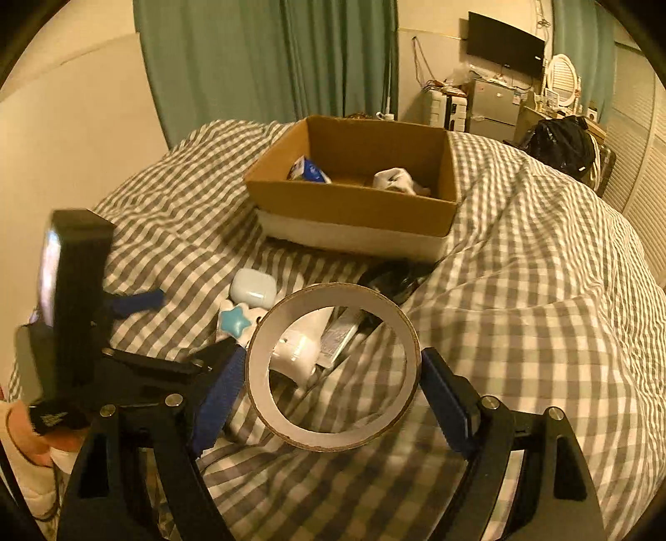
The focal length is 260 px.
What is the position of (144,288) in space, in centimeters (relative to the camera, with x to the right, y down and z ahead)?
(-19.5, 0.9, 21.4)

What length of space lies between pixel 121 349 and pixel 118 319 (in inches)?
1.16

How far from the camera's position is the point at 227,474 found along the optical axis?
12.7cm

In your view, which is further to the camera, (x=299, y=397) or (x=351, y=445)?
(x=299, y=397)

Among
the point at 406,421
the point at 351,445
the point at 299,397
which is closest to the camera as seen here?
the point at 351,445

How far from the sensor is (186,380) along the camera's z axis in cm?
12.1

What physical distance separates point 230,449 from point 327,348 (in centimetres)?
12.4

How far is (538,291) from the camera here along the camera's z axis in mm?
154

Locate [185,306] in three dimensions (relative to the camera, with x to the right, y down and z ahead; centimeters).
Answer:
(-15.1, 2.7, 23.1)

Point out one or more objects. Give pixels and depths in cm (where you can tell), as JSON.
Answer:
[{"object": "cardboard box", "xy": [353, 207], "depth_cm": 23.5}, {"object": "blue-white packet", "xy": [309, 170], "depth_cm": 31.8}, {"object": "tape ring", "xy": [334, 368]}]

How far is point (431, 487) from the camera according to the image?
0.08 metres

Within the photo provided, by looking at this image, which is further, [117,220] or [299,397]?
[117,220]

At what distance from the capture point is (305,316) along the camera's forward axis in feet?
0.68

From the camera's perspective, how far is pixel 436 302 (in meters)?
0.19

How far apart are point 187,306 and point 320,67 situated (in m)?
2.34

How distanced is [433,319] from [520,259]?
0.12 metres

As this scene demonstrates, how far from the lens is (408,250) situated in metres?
0.26

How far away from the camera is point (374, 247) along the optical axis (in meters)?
0.27
